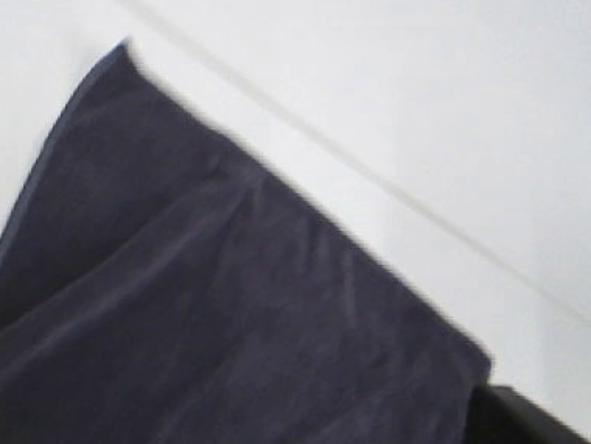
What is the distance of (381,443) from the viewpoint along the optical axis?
0.428 metres

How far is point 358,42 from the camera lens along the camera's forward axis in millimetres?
591

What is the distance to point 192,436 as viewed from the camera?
1.152 ft

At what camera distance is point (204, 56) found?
0.470 meters

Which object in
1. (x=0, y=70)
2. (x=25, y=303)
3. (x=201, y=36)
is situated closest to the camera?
(x=25, y=303)

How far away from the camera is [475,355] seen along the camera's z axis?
1.692 ft

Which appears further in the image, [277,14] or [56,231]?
[277,14]

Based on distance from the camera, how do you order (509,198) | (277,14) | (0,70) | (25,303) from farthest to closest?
(509,198) → (277,14) → (0,70) → (25,303)

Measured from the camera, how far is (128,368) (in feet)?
1.126

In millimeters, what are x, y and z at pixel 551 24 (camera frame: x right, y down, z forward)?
(268, -208, 851)

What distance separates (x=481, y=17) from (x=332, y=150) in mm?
310

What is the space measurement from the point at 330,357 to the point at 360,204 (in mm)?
120

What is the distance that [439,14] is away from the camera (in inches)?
27.36

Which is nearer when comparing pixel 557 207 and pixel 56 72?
pixel 56 72

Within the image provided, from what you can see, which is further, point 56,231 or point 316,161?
point 316,161

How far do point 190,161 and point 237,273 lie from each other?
2.69 inches

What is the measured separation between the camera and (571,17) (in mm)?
902

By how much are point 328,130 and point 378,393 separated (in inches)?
7.08

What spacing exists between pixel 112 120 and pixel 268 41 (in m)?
0.157

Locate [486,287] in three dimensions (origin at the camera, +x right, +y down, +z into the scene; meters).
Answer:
(0.135, 0.047, 0.564)

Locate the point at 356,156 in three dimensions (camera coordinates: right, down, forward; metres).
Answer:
(0.041, -0.044, 0.530)

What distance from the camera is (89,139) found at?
1.263 feet

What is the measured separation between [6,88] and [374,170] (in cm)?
26.0
